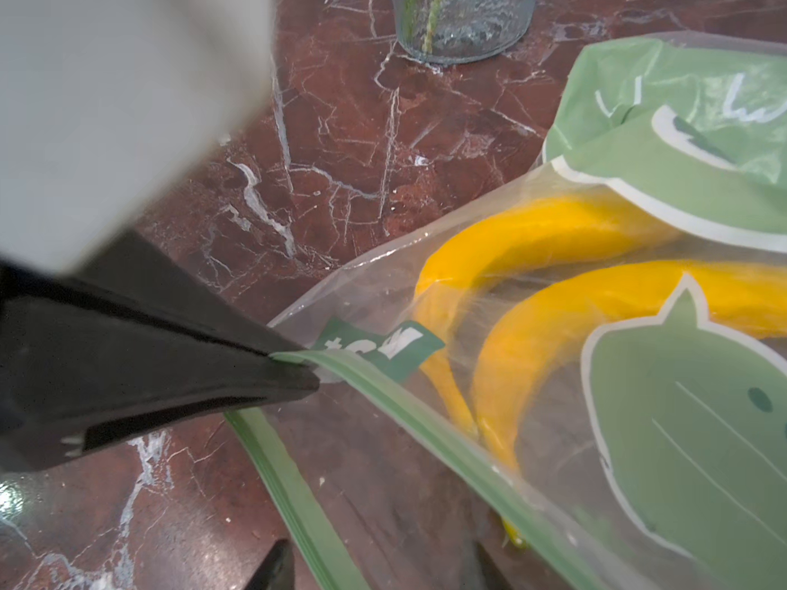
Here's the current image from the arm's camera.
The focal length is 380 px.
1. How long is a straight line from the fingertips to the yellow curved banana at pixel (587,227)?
Something like 16.3 cm.
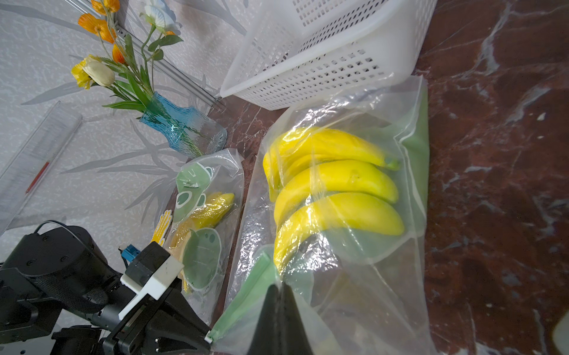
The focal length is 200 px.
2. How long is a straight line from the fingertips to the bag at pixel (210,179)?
Something like 36.3 cm.
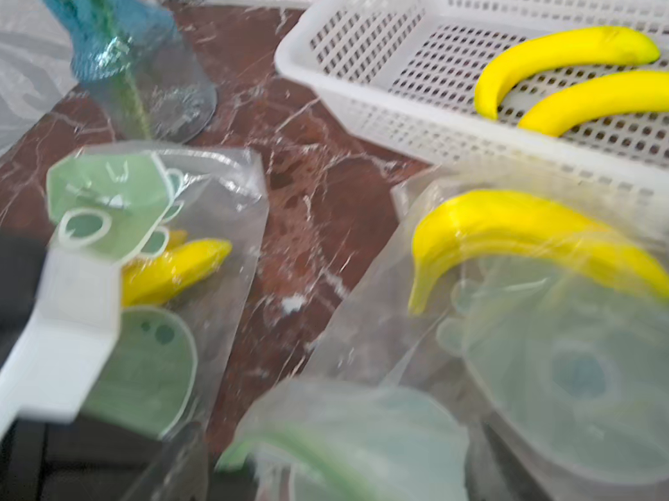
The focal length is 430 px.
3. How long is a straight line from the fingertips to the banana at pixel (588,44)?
Something like 40.9 cm.
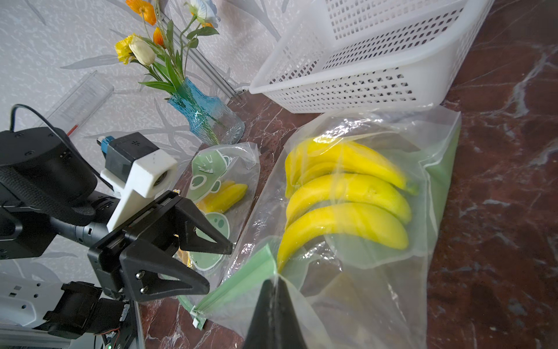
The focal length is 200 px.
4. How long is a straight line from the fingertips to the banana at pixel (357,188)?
Something like 14.4 cm.
